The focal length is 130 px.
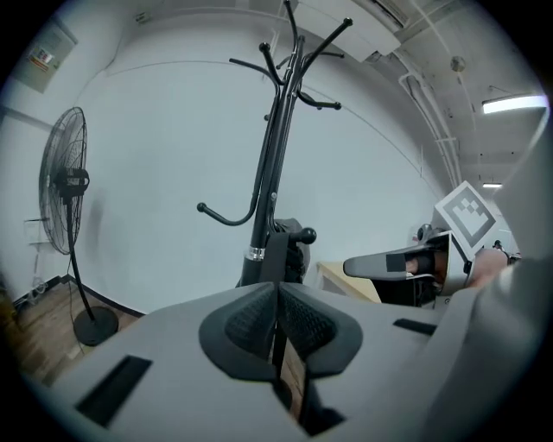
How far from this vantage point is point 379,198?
3.902 ft

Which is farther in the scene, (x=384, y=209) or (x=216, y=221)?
(x=384, y=209)

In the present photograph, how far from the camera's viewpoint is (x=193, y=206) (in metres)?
0.67

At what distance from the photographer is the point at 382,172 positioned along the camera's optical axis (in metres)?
1.16

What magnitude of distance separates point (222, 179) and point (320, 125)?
84.9cm

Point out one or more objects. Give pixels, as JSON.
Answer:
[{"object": "black strap", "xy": [277, 255]}]

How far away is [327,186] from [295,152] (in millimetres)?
354

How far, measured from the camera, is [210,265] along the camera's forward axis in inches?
29.01

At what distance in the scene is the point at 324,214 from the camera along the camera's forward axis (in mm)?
971

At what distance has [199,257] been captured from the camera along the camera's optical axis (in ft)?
2.33

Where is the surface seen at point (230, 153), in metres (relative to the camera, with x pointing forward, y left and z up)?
(0.699, 0.279, 0.397)

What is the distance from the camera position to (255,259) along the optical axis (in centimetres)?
23.3

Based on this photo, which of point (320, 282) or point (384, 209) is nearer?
point (320, 282)

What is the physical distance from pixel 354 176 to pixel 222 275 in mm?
1309

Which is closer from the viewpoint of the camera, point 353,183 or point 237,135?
point 237,135

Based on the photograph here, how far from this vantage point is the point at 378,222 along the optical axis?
4.019ft

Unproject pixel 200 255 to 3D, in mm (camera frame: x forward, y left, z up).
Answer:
(712, 465, -214)

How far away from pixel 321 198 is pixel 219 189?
0.71 metres
